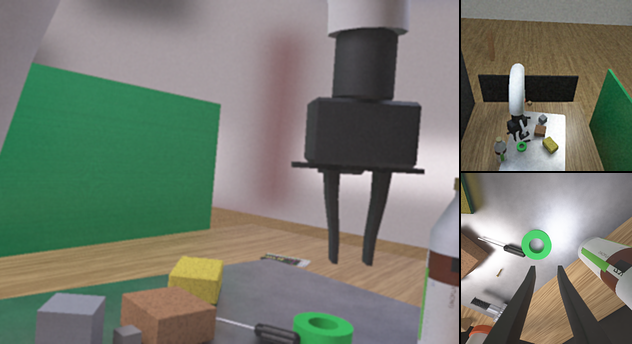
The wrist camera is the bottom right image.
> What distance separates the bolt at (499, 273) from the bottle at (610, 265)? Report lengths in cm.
22.9 cm
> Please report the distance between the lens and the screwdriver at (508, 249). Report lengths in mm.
168 mm
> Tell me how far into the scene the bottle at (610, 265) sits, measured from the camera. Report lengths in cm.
10.2 cm
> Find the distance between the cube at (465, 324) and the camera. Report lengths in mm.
269 mm
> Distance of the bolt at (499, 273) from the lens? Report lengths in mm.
203 mm
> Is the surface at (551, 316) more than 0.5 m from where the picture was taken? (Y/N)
N
